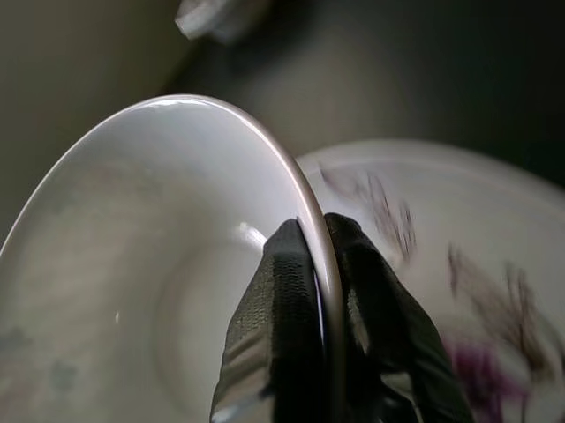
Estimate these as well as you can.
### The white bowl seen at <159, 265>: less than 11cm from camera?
no

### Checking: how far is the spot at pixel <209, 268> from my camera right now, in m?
0.149

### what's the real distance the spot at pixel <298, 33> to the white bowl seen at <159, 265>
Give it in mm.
236

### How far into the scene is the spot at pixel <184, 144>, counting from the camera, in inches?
4.9

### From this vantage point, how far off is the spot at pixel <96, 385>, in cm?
14.8

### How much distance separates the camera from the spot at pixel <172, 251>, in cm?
15.8

